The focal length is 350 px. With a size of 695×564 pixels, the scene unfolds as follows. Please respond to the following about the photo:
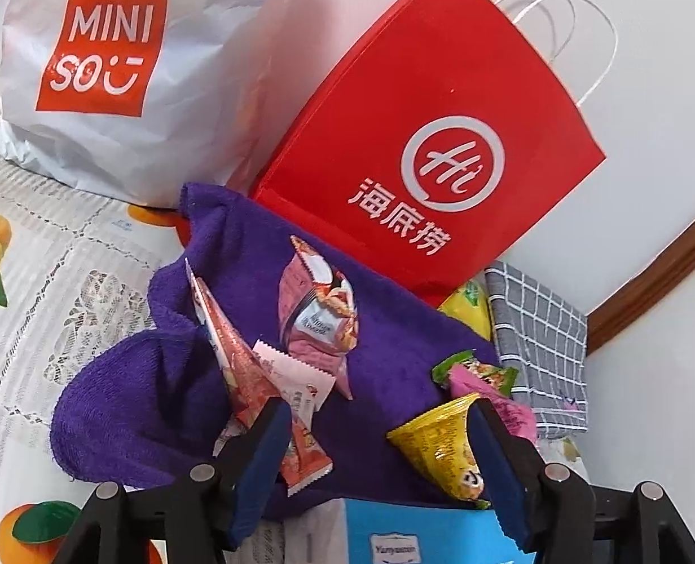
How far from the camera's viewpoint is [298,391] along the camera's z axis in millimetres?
186

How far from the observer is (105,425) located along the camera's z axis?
0.102m

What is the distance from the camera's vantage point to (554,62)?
0.282 metres

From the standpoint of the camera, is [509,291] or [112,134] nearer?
[112,134]

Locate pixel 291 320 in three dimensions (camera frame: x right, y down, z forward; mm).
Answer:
(-33, 23, 205)

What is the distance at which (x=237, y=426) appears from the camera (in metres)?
0.158

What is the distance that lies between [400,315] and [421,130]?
0.565 feet

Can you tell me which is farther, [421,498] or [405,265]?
[405,265]

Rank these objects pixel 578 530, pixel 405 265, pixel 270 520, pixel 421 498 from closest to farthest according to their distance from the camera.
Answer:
pixel 578 530, pixel 270 520, pixel 421 498, pixel 405 265

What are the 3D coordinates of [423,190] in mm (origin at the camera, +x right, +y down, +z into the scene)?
(60, -75, 268)

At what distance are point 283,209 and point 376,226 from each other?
79 millimetres

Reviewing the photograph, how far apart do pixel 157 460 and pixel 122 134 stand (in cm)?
18.9

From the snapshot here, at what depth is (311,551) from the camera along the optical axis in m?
0.118

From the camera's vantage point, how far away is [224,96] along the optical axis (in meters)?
0.189

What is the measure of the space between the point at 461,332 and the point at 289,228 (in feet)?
0.693

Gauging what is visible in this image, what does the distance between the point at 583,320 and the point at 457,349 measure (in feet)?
1.258

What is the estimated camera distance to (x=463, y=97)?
0.215m

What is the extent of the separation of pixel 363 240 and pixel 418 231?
0.049 m

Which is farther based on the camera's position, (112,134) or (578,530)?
(112,134)

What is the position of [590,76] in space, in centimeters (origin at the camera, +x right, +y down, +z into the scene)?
(28.0, -26.0, 28.7)

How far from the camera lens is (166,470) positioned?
0.352 ft

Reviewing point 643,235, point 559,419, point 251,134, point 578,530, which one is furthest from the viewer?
point 643,235

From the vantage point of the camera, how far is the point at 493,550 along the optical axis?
5.31 inches
